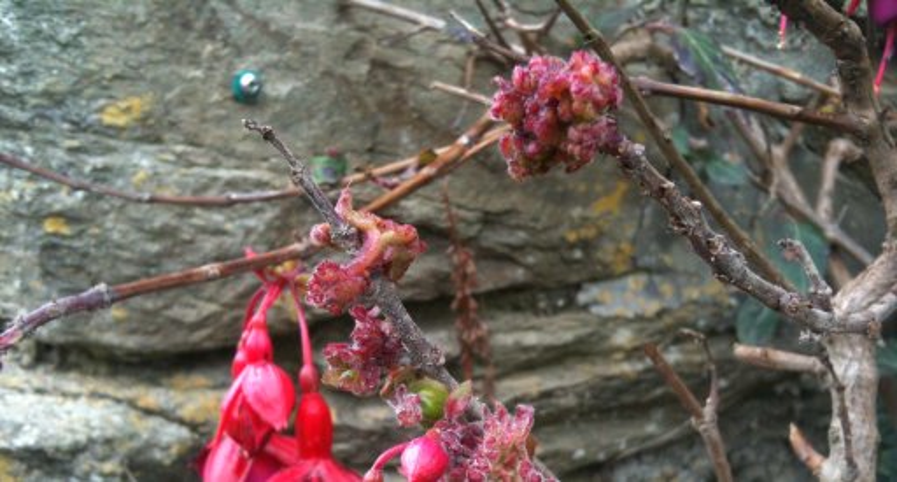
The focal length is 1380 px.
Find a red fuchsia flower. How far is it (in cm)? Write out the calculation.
Location: (256, 384)
Edge pixels: (251, 453), (267, 286)
Size in the image = sqrt((267 - 251)^2 + (453 - 286)^2) = 168 px
True size ≈ 4.3 cm
Depth = focal length * true size / size in the image = 1380 * 4.3 / 168 = 35.3 cm
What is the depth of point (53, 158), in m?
0.441
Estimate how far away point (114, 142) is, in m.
0.447
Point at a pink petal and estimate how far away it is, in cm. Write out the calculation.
Location: (268, 393)
Edge pixels: (254, 363), (286, 425)
Size in the image = sqrt((286 - 254)^2 + (425 - 363)^2) = 70 px
True size ≈ 1.8 cm
Depth = focal length * true size / size in the image = 1380 * 1.8 / 70 = 35.5 cm
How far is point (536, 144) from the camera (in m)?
0.257
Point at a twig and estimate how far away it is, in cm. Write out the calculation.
Location: (381, 284)
Edge pixels: (244, 120), (451, 386)
Size in the image = sqrt((451 - 244)^2 + (386 - 120)^2) = 337 px
True size ≈ 6.7 cm
Depth = focal length * true size / size in the image = 1380 * 6.7 / 337 = 27.4 cm
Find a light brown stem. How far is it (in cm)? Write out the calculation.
Location: (754, 106)
Edge pixels: (633, 81), (864, 127)
Size in the image = sqrt((864 - 633)^2 + (127 - 81)^2) = 236 px
True size ≈ 6.2 cm
Depth = focal length * true size / size in the image = 1380 * 6.2 / 236 = 36.3 cm
